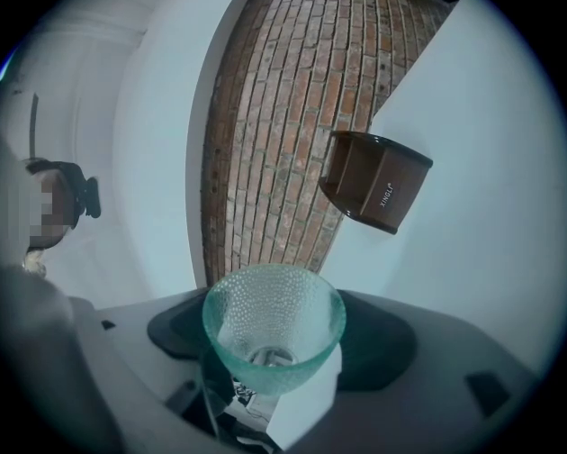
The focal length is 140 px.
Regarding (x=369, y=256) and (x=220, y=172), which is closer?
(x=369, y=256)

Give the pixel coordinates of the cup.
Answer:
(270, 330)

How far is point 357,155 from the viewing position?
0.521 feet

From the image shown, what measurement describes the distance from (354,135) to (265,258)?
63.3cm

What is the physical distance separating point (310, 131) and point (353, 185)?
1.210ft

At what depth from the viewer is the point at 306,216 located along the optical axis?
54.1cm

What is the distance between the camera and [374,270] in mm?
178

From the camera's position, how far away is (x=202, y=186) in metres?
0.654

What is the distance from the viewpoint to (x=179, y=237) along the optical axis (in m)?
0.647

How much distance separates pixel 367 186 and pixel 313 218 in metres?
0.361

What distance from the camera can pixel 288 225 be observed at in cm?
57.9

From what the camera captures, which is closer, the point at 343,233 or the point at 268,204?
the point at 343,233

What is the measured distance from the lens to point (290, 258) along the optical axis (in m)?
0.633

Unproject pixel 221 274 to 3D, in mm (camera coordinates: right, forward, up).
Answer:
(-421, 857, -326)

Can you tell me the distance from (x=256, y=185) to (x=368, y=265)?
50.5 centimetres

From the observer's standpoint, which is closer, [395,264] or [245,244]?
[395,264]

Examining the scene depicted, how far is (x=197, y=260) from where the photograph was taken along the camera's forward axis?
0.742 meters

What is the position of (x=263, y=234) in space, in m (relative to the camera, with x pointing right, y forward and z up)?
(-0.096, 0.637, -0.036)
